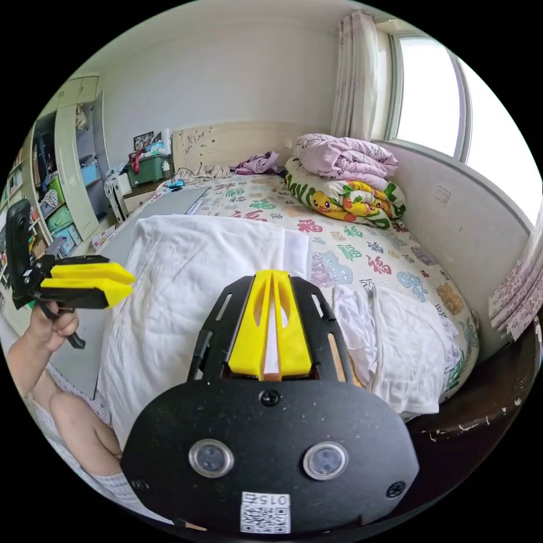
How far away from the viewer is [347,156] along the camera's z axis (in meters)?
0.697

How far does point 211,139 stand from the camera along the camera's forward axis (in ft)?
4.873

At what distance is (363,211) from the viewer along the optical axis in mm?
820

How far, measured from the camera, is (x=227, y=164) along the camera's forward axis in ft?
5.632

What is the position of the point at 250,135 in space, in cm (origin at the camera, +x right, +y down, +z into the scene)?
(-24.3, -174.6, 150.2)

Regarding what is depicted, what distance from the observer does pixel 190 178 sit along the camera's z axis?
60.62 inches

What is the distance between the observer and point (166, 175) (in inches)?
63.55

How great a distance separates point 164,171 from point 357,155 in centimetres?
220.9

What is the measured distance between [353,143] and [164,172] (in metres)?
2.189

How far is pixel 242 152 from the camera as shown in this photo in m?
1.634

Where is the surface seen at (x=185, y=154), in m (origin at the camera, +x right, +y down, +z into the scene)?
(-1.115, -1.616, 1.564)

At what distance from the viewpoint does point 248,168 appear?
1.644 metres

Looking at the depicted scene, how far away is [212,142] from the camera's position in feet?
4.961

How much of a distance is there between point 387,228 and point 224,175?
177.5 centimetres

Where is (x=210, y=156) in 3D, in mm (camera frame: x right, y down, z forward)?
(-767, -1549, 1634)
